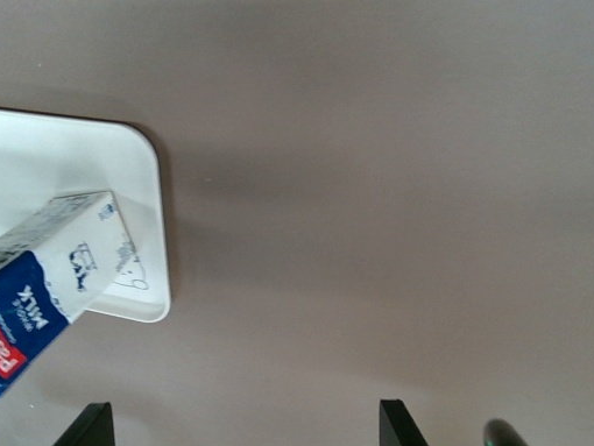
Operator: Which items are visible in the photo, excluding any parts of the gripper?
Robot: A white tray and a blue and white carton.
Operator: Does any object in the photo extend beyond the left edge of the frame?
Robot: Yes, it does.
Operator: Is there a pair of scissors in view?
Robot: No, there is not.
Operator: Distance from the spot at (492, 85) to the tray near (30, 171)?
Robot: About 16.1 inches
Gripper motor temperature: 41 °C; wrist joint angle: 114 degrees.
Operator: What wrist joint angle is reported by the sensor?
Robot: The reported wrist joint angle is 114 degrees.
